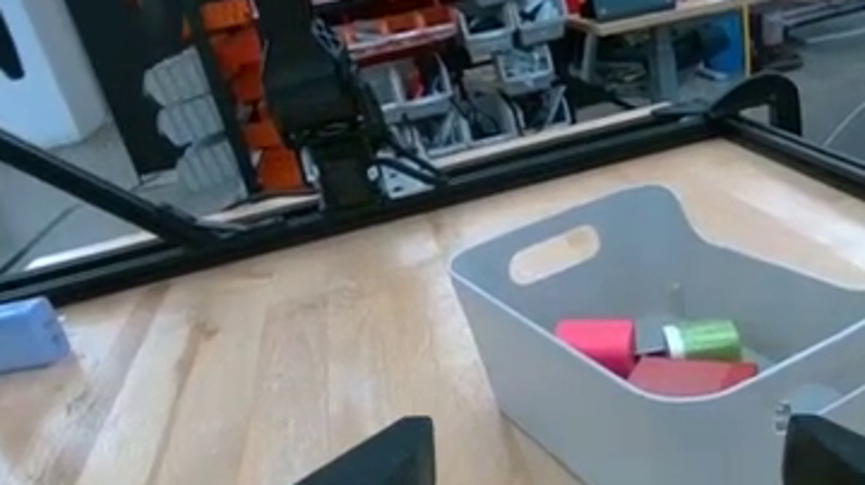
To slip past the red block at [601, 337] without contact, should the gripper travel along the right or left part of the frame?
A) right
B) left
B
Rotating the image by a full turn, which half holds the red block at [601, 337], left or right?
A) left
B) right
B
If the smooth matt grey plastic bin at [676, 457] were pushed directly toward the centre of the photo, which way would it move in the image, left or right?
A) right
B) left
B
